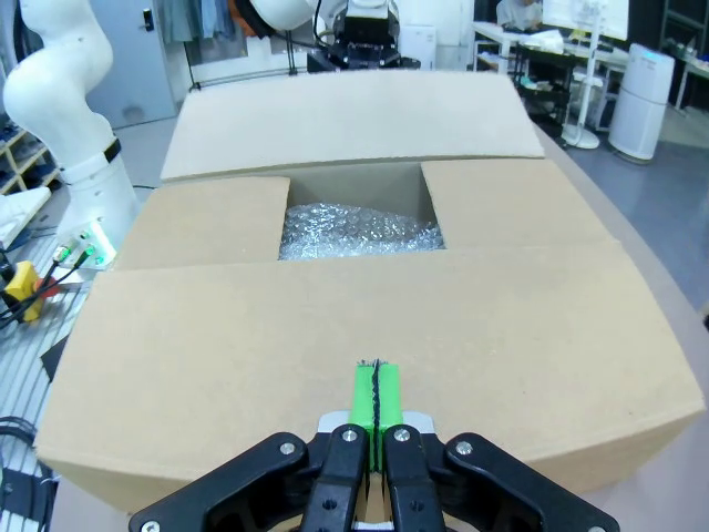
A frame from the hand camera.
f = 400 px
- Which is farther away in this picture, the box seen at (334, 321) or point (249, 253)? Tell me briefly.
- It's point (249, 253).
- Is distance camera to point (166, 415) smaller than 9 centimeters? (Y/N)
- N.
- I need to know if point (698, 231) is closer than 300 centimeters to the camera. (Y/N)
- Y.
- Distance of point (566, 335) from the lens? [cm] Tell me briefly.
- Its depth is about 17.9 centimeters.
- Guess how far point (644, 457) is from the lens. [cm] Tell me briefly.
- Maybe 17.5 centimeters.
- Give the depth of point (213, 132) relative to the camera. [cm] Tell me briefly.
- 34.5 centimeters, roughly.
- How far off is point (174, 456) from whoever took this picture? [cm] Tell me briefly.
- 14.6 centimeters or so.
